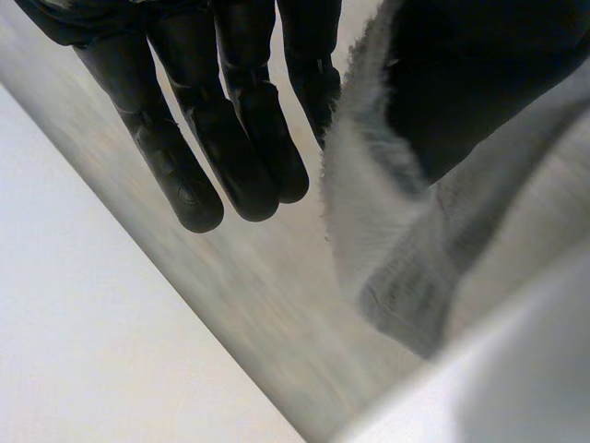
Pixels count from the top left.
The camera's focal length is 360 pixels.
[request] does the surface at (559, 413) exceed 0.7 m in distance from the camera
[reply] no
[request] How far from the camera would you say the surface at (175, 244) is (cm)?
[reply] approximately 60.7 cm
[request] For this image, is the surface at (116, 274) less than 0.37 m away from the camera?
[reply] no
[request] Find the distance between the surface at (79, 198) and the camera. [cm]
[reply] approximately 60.9 cm
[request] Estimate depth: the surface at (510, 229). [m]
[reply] approximately 0.534 m
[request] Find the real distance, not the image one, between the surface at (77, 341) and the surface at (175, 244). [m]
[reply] approximately 0.198 m
